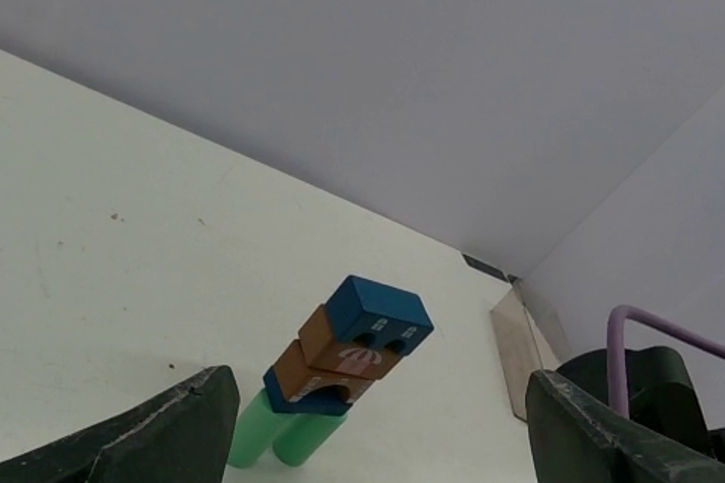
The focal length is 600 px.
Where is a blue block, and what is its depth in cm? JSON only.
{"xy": [376, 315], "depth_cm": 34.3}
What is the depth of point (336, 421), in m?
0.424
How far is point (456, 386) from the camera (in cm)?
68.0
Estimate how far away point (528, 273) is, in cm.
110.4
